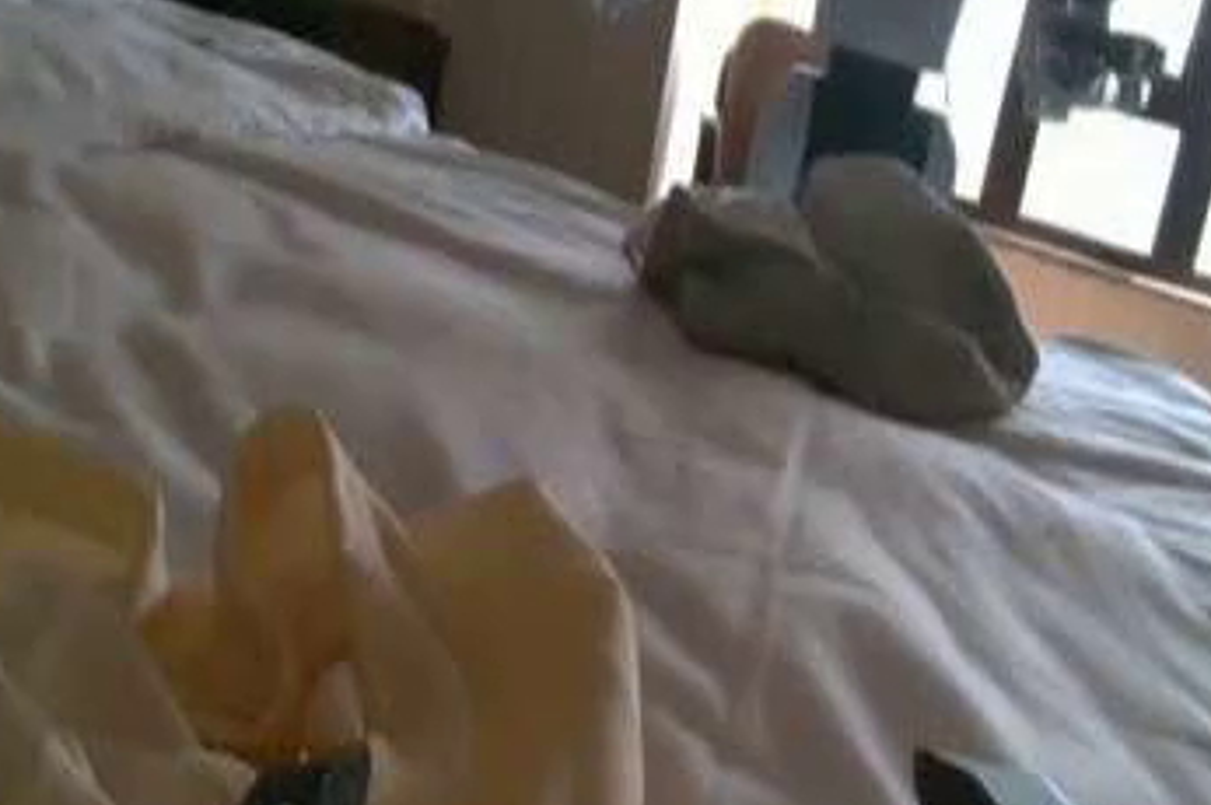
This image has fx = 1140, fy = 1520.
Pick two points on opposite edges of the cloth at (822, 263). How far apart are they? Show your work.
Real size ≈ 33.4 cm
Edges: (661, 203), (1035, 342)
Size in pixels = √((1035 - 661)² + (342 - 203)²) = 399 px
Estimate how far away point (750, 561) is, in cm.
50.9
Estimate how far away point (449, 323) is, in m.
0.72
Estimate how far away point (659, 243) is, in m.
1.02
